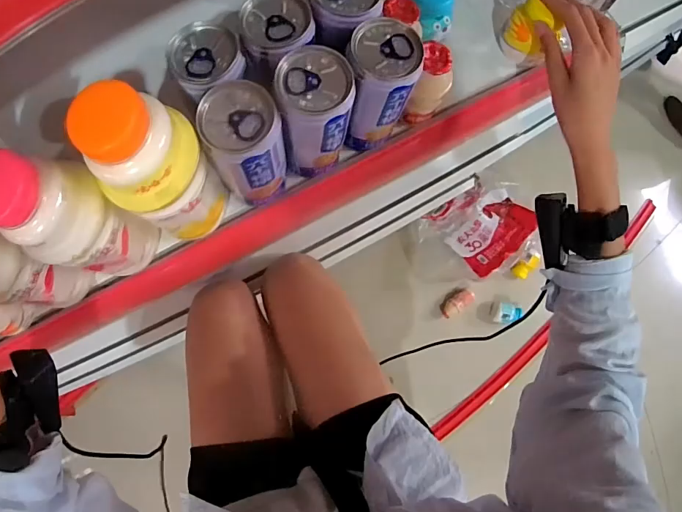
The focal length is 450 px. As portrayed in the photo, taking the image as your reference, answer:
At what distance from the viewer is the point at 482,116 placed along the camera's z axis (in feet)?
1.372

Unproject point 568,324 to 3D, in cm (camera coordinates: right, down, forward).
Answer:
(20.8, 6.6, 37.0)

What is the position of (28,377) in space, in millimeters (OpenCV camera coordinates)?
(-207, 90, 245)

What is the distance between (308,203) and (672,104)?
1596 millimetres

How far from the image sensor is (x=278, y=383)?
0.593m

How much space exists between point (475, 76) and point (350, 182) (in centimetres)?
17.3

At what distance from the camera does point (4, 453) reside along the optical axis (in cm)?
21.0

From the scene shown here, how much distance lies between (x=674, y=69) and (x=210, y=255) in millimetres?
1792

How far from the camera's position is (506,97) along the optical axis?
0.417m

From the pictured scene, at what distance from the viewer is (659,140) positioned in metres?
1.392

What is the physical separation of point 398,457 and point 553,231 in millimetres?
311

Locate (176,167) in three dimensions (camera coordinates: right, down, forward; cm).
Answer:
(-9.0, -4.8, 23.3)

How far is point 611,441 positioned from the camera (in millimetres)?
275

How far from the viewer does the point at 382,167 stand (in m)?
0.400

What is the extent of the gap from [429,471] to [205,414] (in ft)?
0.962

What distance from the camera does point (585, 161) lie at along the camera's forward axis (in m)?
0.338

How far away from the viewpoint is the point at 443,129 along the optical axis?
1.333 ft
